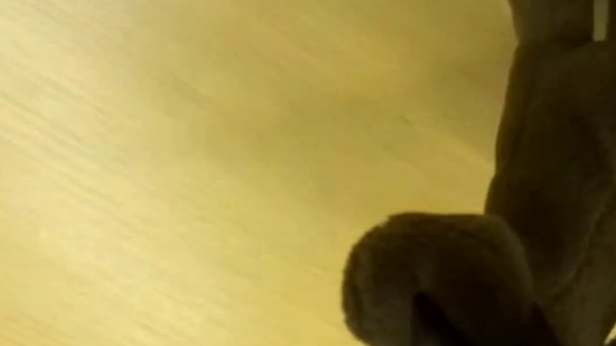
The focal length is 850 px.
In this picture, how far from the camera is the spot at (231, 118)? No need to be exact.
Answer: 363 mm
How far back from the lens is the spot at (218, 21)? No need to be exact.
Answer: 346 mm
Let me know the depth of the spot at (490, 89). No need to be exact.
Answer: 346 mm
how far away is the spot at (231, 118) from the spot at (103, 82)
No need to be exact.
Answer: 54 mm
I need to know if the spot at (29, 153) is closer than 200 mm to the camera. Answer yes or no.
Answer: No
